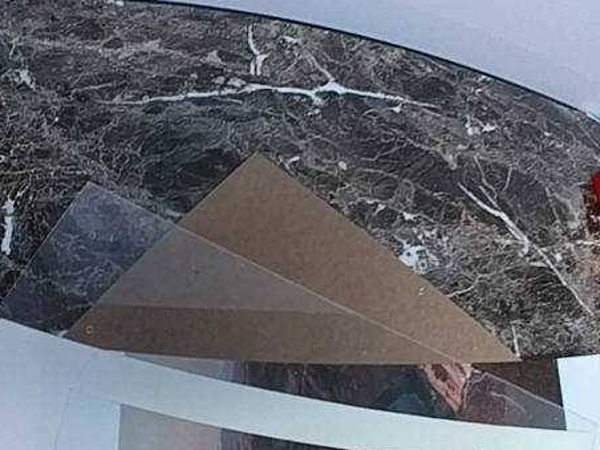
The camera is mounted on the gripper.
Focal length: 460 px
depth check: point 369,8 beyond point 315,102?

Yep

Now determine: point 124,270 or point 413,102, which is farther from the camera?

point 413,102

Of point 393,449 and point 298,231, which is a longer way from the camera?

point 298,231

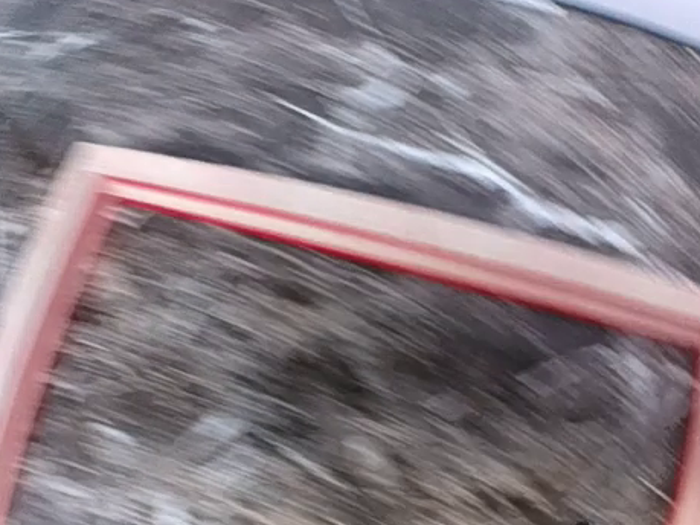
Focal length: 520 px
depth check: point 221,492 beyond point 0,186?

Nope

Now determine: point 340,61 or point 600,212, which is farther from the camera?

point 340,61

